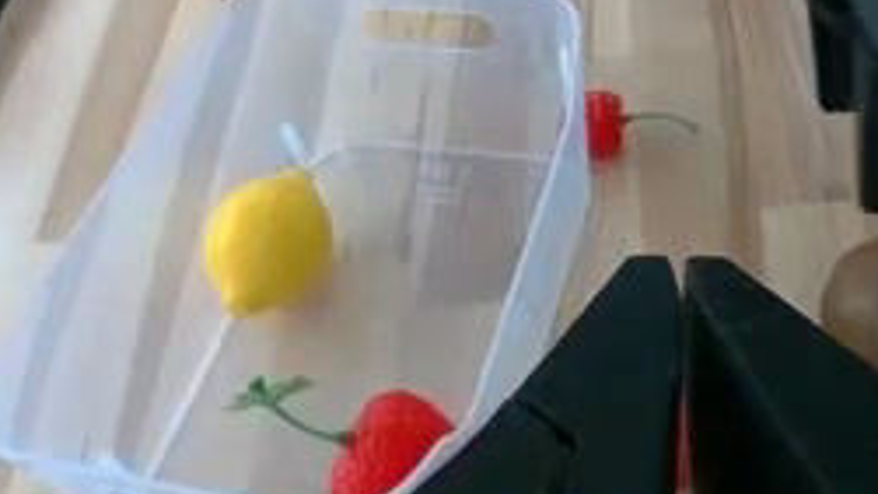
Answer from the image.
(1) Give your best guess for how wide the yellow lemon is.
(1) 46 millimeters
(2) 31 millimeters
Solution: 1
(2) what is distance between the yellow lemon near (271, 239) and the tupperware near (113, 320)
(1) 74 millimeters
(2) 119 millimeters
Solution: 1
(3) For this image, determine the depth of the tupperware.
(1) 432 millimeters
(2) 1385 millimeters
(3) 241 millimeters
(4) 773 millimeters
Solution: 1
